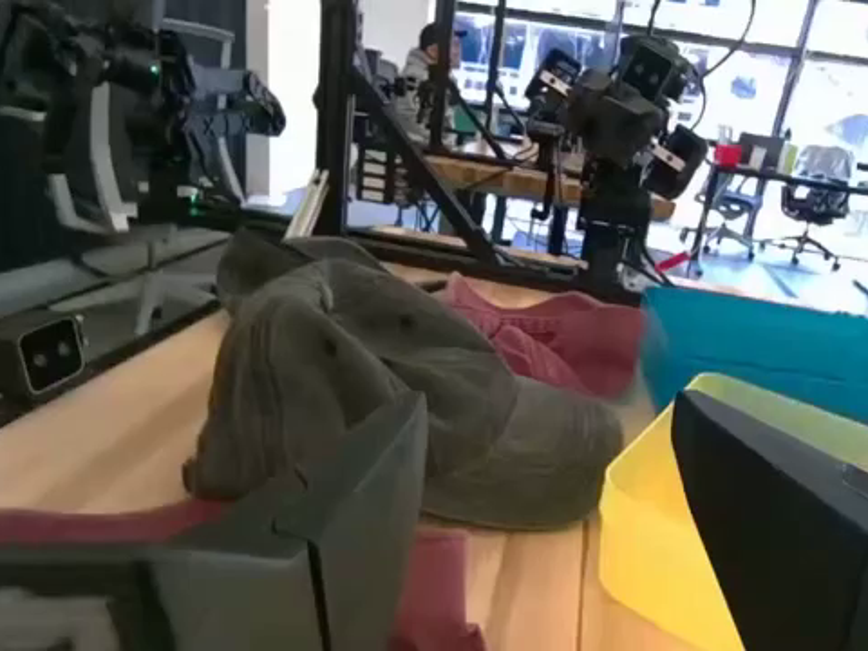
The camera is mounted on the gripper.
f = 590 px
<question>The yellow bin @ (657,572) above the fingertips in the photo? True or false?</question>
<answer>false</answer>
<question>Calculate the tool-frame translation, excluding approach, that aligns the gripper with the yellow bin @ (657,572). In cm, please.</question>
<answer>right by 6.2 centimeters / down by 15.7 centimeters</answer>
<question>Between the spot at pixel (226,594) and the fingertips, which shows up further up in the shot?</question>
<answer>the fingertips</answer>
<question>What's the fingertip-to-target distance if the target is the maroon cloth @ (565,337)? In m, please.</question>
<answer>around 0.425 meters</answer>
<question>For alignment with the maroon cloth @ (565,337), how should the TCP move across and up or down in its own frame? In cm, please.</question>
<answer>right by 3.9 centimeters / down by 13.9 centimeters</answer>
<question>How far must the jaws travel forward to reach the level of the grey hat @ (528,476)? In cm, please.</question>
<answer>around 20.3 centimeters</answer>
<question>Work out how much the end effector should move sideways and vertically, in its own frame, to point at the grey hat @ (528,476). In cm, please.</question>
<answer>right by 0.1 centimeters / down by 15.2 centimeters</answer>
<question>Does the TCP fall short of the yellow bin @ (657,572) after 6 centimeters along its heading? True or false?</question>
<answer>true</answer>
